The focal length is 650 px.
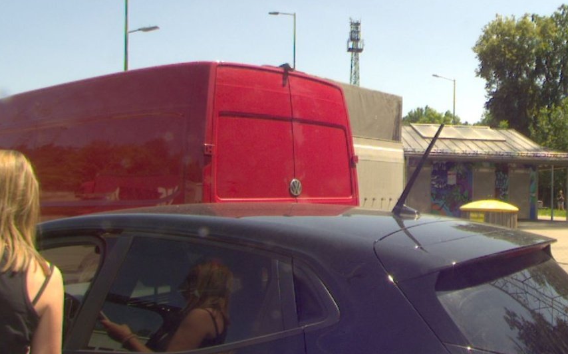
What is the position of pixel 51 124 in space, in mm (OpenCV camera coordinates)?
(-2172, -483, 6784)

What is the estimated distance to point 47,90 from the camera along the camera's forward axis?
6.98 meters

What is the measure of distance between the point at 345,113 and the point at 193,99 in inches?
60.7

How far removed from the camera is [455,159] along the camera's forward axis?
27.3 metres

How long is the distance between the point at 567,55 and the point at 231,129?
61.9m

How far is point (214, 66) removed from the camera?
206 inches

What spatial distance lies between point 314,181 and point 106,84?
2034 mm

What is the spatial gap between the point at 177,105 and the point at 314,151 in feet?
4.00

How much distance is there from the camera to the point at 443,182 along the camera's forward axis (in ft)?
94.2

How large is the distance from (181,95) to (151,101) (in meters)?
0.34

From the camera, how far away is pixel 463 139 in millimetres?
29583

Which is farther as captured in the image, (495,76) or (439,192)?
(495,76)

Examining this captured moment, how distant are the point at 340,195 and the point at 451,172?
23.8 m

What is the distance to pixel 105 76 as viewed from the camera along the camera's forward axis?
6192 millimetres

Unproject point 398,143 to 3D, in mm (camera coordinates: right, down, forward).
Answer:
(1661, -471, 9374)

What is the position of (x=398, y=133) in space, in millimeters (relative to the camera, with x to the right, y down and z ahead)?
(1678, -615, 9423)

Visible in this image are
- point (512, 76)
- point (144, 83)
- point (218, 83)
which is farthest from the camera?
point (512, 76)

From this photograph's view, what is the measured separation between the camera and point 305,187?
18.7 feet

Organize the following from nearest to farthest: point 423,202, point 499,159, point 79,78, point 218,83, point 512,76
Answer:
point 218,83
point 79,78
point 499,159
point 423,202
point 512,76

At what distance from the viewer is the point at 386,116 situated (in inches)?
361

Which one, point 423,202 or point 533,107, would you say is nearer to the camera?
point 423,202

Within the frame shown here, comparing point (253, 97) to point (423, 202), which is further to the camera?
point (423, 202)

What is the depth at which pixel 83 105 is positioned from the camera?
21.0 ft
